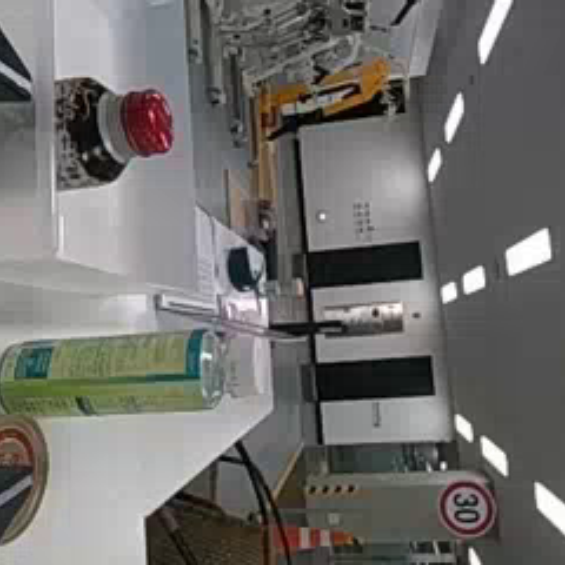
Write the position of the red-capped bottle relative to the camera as x, y, z, in m, using the axes x right, y down, z forward. (-0.095, -0.090, 0.300)
